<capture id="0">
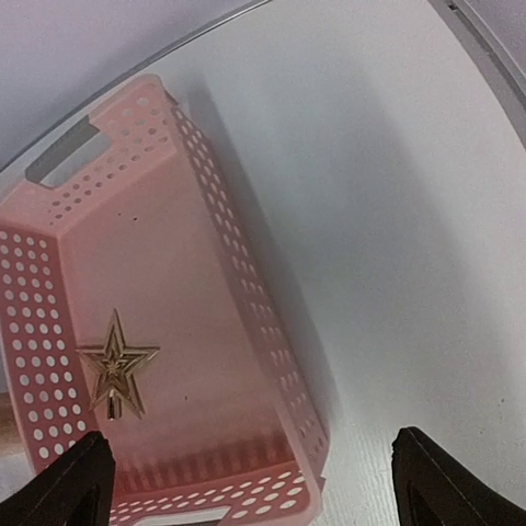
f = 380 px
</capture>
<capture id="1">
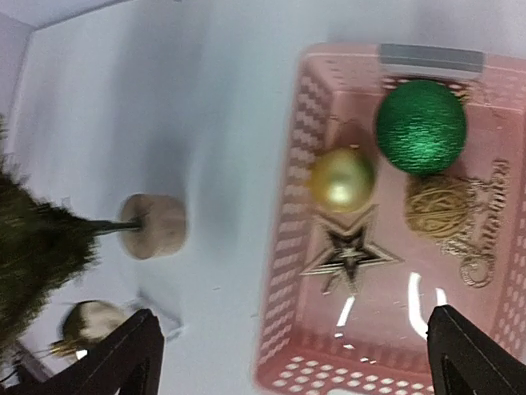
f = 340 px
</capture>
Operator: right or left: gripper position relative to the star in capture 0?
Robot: Right
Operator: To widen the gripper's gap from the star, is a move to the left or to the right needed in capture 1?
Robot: Left
